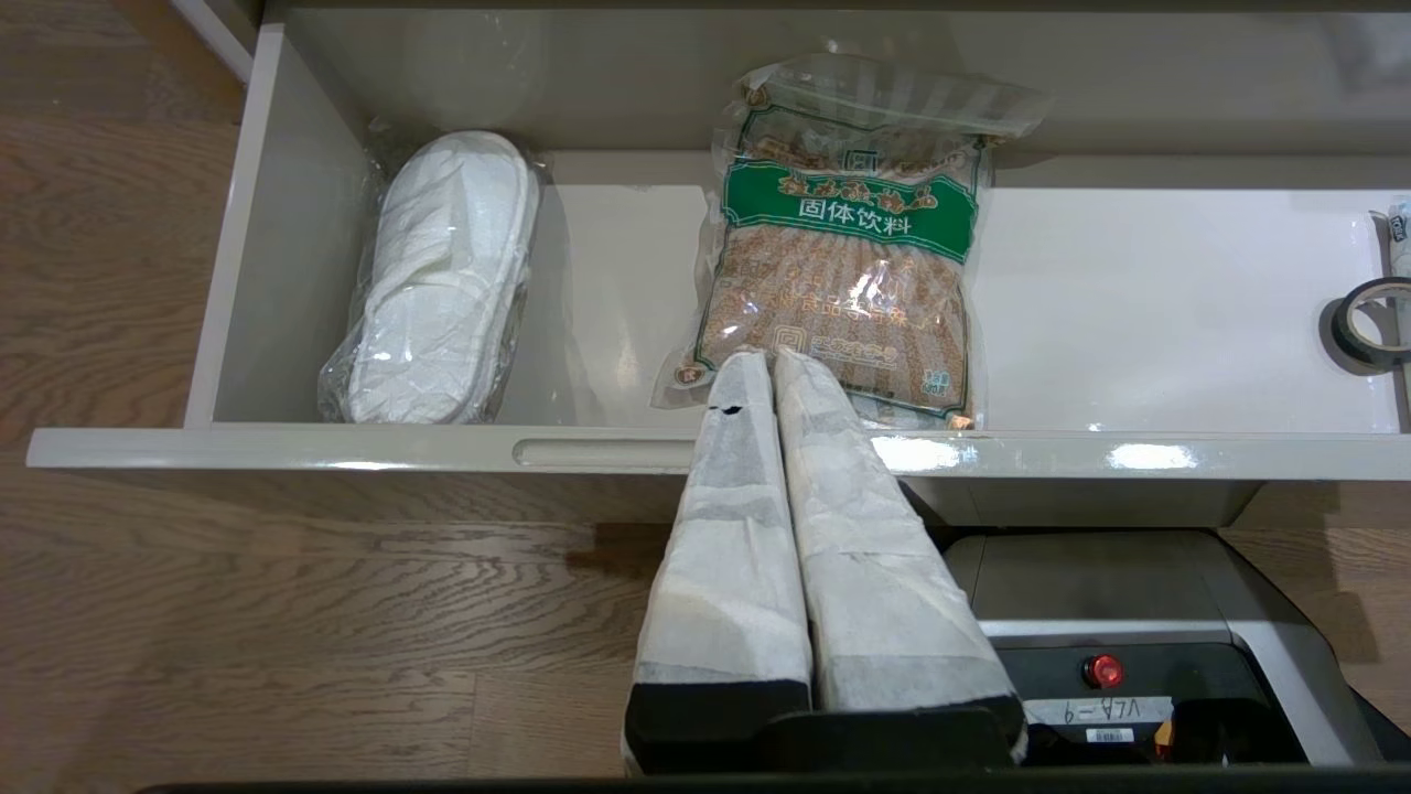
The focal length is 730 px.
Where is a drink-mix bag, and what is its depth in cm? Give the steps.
Location: (842, 281)
Edges: (717, 211), (967, 257)
Apparent span = sqrt((967 - 717)^2 + (257 - 211)^2) = 254 px
True span: about 19.0 cm
Distance = focal length * true span / apparent span = 730 * 19.0 / 254 = 54.6 cm
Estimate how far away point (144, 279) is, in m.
1.000
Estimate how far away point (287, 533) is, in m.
0.897
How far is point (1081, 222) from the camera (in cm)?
58.0
